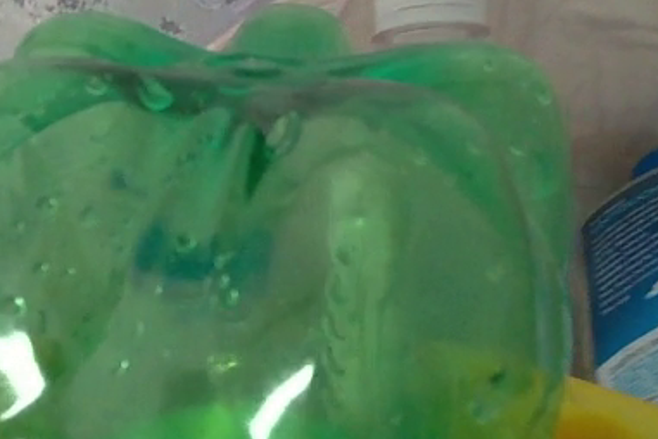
### In this image, how far are the gripper's fingertips from the green bottle?
1.6 inches

